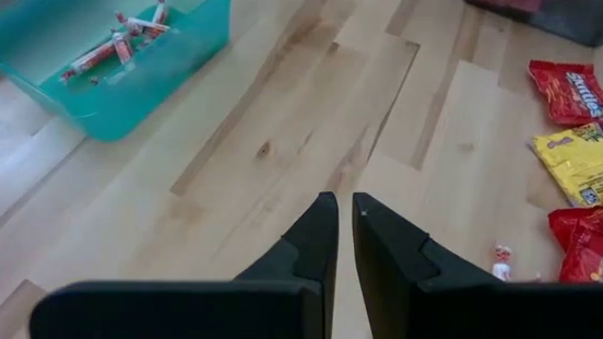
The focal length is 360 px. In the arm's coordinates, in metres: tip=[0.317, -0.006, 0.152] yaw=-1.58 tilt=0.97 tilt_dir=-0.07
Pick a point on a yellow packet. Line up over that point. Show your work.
Yellow packet: at (583, 162)
Where the gripper would land: (307, 308)
Error right in the picture ~ 0.232 m
Error up in the picture ~ 0.112 m
Picture right, in the arm's axes = (cos(yaw), sin(yaw)) = (cos(-1.58), sin(-1.58)) = (-0.009, -1.000)
Picture up, in the arm's axes = (-sin(yaw), cos(yaw)) = (1.000, -0.009)
Move = error right * picture right + error up * picture up = 0.232 * (-0.009, -1.000) + 0.112 * (1.000, -0.009) = (0.110, -0.233) m
New position = tip + move = (0.317, -0.006) + (0.110, -0.233) = (0.427, -0.239) m
Length of the move = sqrt(0.110**2 + (-0.233)**2) = 0.258 m
Lined up already (within 0.02 m)? 0.258 >= 0.02, so no
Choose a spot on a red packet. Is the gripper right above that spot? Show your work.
Red packet: at (580, 105)
Where the gripper would land: (307, 308)
Error right in the picture ~ 0.264 m
Error up in the picture ~ 0.182 m
Picture right, in the arm's axes = (cos(yaw), sin(yaw)) = (cos(-1.58), sin(-1.58)) = (-0.009, -1.000)
Picture up, in the arm's axes = (-sin(yaw), cos(yaw)) = (1.000, -0.009)
Move = error right * picture right + error up * picture up = 0.264 * (-0.009, -1.000) + 0.182 * (1.000, -0.009) = (0.180, -0.266) m
New position = tip + move = (0.317, -0.006) + (0.180, -0.266) = (0.497, -0.272) m
Length of the move = sqrt(0.180**2 + (-0.266)**2) = 0.321 m
Lined up (within 0.02 m)? 0.321 >= 0.02, so no
